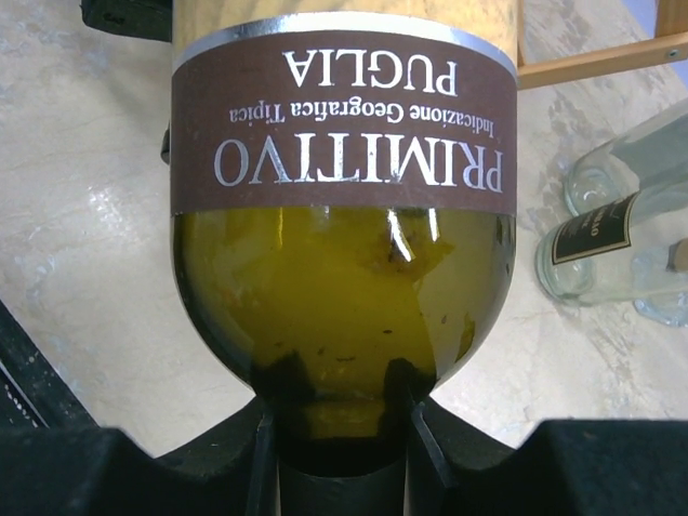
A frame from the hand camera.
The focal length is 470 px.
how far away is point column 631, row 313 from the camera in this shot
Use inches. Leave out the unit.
18.0
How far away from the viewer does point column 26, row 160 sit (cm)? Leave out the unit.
33.2
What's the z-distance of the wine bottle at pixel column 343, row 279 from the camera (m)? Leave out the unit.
0.076
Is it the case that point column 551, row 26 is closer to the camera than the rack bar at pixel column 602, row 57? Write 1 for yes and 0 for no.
0
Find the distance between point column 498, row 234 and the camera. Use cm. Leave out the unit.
8.8
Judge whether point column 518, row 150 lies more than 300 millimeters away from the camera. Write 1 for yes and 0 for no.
1
